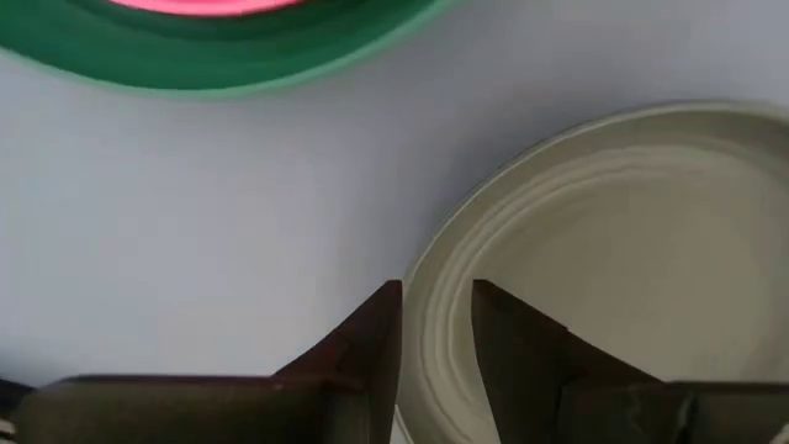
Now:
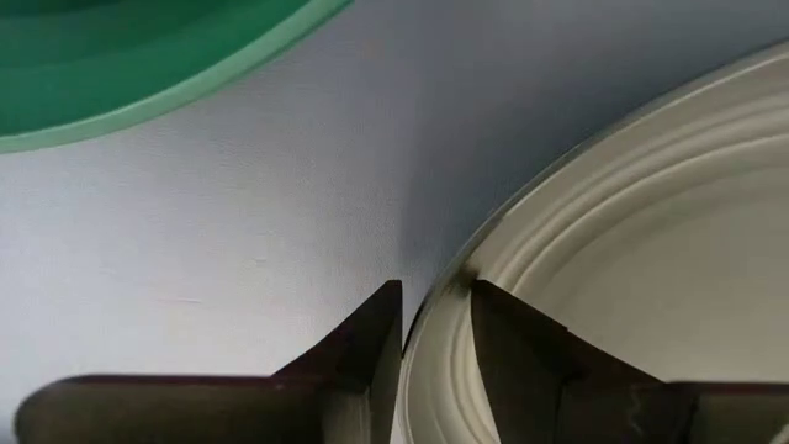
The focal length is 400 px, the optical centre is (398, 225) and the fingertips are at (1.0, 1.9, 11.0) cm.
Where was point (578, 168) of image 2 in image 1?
[513, 176]
